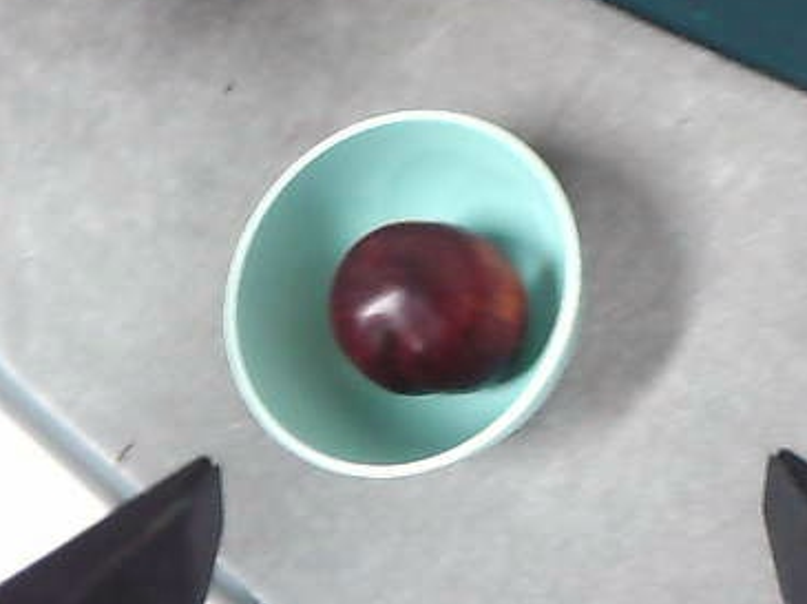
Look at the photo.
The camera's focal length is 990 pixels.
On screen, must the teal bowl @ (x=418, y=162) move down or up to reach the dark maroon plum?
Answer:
down
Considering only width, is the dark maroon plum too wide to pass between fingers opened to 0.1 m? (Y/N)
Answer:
N
